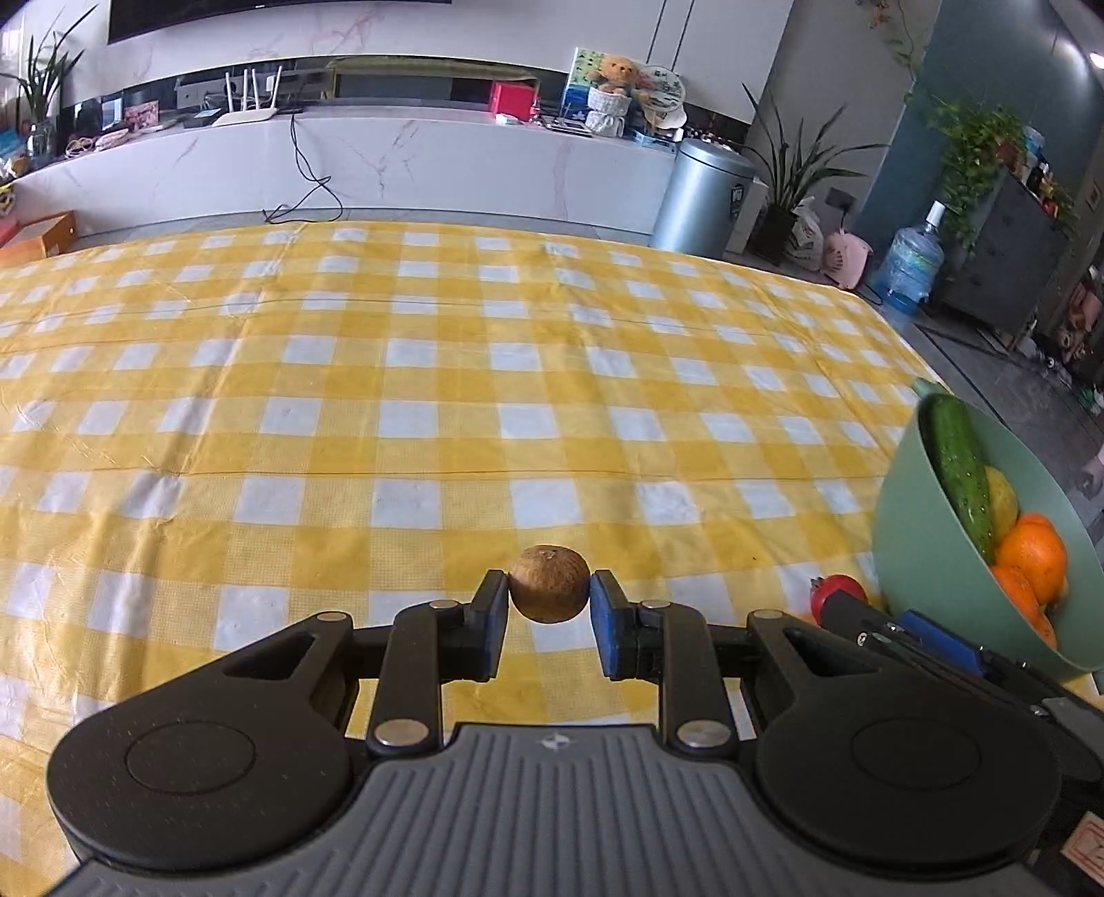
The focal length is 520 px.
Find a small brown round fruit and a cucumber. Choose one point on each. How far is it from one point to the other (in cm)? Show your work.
Small brown round fruit: pixel (550, 577), depth ≈ 13.9 cm
Cucumber: pixel (952, 444), depth ≈ 22.6 cm
Difference across the image ≈ 23.0 cm
Depth difference = 22.6 - 13.9 = 8.7 cm
Straight-line distance = √(difference across the image² + depth difference²) = √(23.0² + 8.7²) = 24.6 cm
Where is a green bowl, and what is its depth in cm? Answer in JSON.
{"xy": [929, 565], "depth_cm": 18.6}
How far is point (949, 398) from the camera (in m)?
0.241
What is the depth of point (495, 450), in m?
0.254
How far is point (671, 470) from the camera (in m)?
0.271
